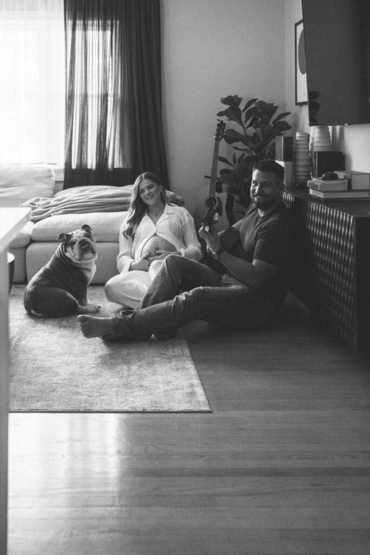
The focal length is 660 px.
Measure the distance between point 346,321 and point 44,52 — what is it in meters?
4.24

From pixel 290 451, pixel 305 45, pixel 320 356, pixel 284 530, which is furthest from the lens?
pixel 305 45

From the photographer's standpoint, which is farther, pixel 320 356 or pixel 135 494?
pixel 320 356

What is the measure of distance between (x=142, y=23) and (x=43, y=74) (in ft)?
3.28

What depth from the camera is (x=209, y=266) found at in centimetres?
417

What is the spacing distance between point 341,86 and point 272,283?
1127mm

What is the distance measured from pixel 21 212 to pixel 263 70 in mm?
5102

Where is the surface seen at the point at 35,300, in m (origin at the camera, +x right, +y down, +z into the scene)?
(-0.88, 0.14, 3.85)

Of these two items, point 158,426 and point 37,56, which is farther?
point 37,56

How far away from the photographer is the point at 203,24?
5.93m

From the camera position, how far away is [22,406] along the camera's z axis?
2.52 m

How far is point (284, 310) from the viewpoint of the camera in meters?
4.03

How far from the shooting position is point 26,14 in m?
5.82

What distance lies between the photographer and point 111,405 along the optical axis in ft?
8.34

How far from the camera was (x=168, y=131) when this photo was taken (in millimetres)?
6070

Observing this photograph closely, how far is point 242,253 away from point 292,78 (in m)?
2.75

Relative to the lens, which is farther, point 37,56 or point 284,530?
point 37,56

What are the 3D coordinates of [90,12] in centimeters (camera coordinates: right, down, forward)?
(-83, -233, 577)

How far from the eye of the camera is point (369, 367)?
296cm

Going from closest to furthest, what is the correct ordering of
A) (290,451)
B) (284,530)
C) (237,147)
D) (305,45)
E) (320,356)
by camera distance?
(284,530), (290,451), (320,356), (305,45), (237,147)

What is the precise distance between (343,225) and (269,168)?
0.73m

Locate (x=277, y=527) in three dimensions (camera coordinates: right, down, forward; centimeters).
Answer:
(24, 64, 169)

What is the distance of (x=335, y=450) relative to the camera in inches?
84.4
